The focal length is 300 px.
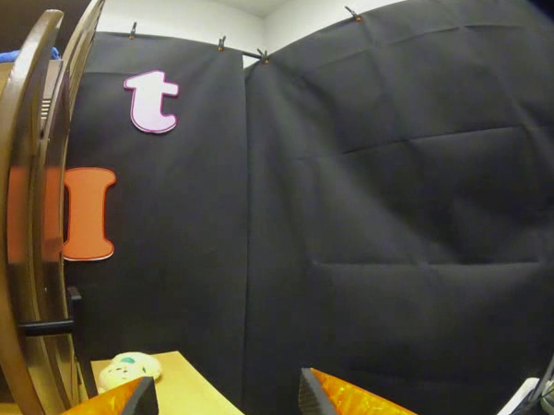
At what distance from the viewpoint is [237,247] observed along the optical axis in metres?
1.127

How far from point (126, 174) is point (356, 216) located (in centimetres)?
76.4

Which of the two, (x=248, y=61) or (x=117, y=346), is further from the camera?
(x=248, y=61)

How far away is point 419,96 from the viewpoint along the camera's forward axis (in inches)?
28.49

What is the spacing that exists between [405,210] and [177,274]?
31.11 inches

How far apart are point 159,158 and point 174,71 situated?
1.504 feet

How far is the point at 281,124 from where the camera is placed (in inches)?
44.68

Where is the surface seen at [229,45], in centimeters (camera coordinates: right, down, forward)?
(-18.6, -93.7, 127.0)

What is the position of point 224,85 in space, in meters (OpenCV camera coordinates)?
(-0.201, -0.622, 1.193)

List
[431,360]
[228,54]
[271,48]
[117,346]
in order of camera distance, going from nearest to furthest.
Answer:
1. [431,360]
2. [117,346]
3. [228,54]
4. [271,48]

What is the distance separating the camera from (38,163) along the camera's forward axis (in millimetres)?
307

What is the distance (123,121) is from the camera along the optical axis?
0.922m

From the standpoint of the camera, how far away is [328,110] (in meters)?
0.975

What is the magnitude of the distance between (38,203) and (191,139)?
0.822 metres

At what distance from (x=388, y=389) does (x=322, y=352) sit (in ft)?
0.866

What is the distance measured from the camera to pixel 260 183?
3.827 feet

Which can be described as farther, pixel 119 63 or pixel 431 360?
pixel 119 63

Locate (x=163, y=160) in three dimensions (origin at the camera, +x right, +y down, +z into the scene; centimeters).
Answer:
(-40.0, -20.4, 100.5)

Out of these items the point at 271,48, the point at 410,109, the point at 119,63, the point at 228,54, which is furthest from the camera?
the point at 271,48

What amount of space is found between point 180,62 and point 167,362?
1.347 meters

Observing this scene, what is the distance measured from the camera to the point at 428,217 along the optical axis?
695mm

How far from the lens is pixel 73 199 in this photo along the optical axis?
79.5 cm

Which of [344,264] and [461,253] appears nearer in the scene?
[461,253]
